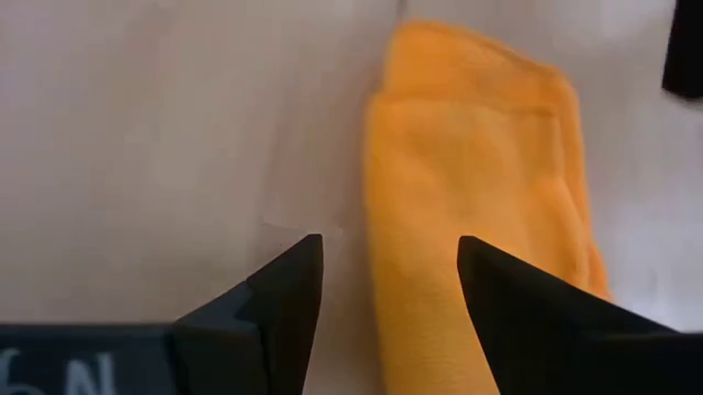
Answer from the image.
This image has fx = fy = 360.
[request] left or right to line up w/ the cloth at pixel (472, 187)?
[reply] right
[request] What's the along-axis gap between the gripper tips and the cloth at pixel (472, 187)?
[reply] 50 millimeters
